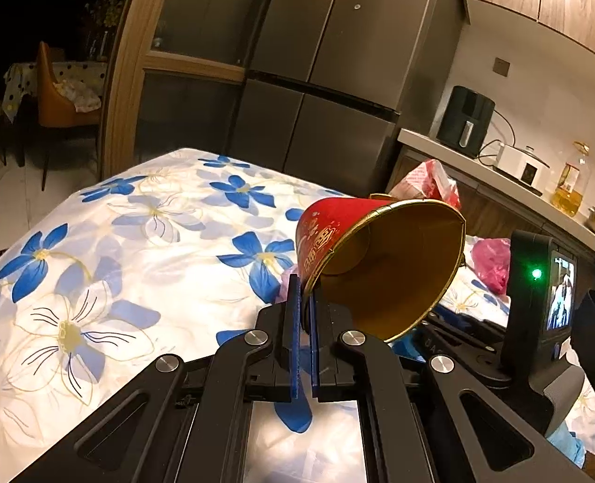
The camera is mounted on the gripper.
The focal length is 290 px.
From this vantage point, how far off is the red paper cup at 383,261 (mm)? Roughly is fine.
Answer:
161 mm
How far do you reckon the red paper cup at 383,261 is from the flowered tablecloth at 89,289 (mm)? Roughly is fine.
Answer:
207 mm
farther from camera: point 500,272 or the flowered tablecloth at 89,289?
Answer:
point 500,272
Find the distance between point 226,220 and the camera. Measure in mm. Roughly is fine.
Answer:
324 mm
How far from the camera would you say point 336,389 is (mm)? Roughly is fine.
Answer:
70 mm
Guess how far point 241,157 is from the lens. Measure in mm. Roughly is fine.
Answer:
1252 mm
